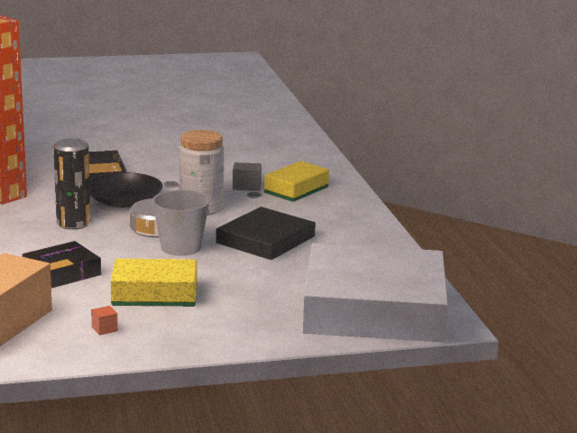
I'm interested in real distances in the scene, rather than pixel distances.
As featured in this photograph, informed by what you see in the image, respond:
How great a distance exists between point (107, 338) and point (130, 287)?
10.2 cm

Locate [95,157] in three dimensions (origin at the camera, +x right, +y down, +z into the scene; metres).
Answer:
(-0.338, -0.103, 2.206)

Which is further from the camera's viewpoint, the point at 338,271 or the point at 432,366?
the point at 432,366

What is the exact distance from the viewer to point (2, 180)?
2.028 metres

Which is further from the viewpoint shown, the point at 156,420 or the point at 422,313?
the point at 156,420

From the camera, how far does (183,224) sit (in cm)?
184.8

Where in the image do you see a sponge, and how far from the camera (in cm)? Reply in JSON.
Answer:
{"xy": [154, 282], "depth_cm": 170.3}

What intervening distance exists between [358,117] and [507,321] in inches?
42.18

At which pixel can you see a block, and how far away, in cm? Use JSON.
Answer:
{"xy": [105, 320], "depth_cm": 162.9}

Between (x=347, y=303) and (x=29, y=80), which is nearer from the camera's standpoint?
(x=347, y=303)

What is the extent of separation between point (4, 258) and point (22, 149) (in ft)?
1.323

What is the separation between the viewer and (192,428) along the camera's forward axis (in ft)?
9.684

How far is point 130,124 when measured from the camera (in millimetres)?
2455

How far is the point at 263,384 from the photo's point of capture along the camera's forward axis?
124.20 inches

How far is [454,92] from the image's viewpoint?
13.439 ft

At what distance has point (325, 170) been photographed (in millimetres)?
2146

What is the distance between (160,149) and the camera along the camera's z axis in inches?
91.39

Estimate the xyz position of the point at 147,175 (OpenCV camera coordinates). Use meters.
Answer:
(-0.236, -0.069, 2.116)

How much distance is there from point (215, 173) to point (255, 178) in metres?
0.141
